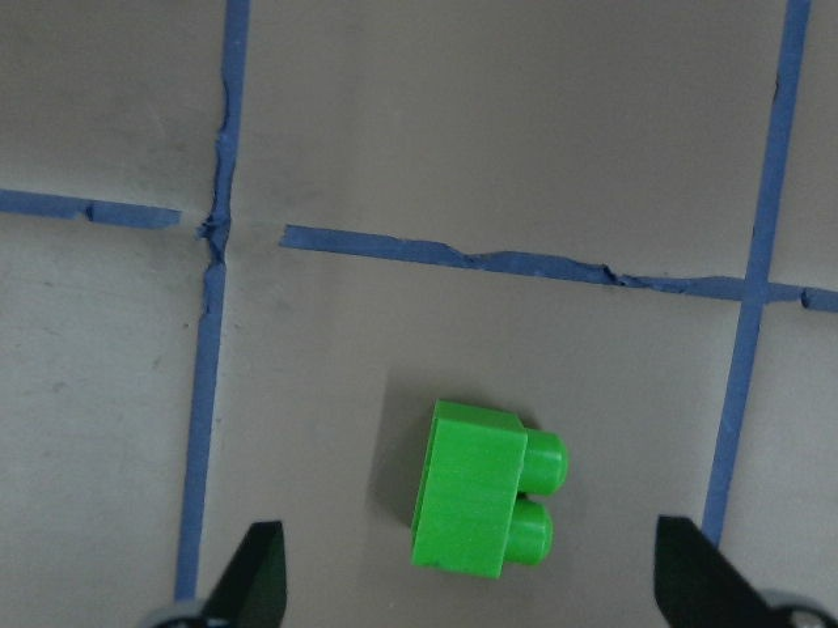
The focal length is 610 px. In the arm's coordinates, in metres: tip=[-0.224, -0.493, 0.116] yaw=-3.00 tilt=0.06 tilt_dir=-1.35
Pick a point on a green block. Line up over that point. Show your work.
Green block: at (475, 523)
Where the gripper would land: (453, 446)
Gap right in the picture ≈ 0.008 m
Gap up in the picture ≈ -0.033 m
Picture right, in the arm's axes = (cos(yaw), sin(yaw)) = (cos(-3.00), sin(-3.00)) = (-0.990, -0.141)
Picture up, in the arm's axes = (-sin(yaw), cos(yaw)) = (0.141, -0.990)
Move = gap right × picture right + gap up × picture up = 0.008 × (-0.990, -0.141) + (-0.033) × (0.141, -0.990) = (-0.013, 0.032) m
Target = tip + move = (-0.224, -0.493) + (-0.013, 0.032) = (-0.237, -0.461) m
Distance to move = √((-0.013)² + 0.032²) = 0.035 m
Lined up already (within 0.02 m)? 0.035 ≥ 0.02, so no
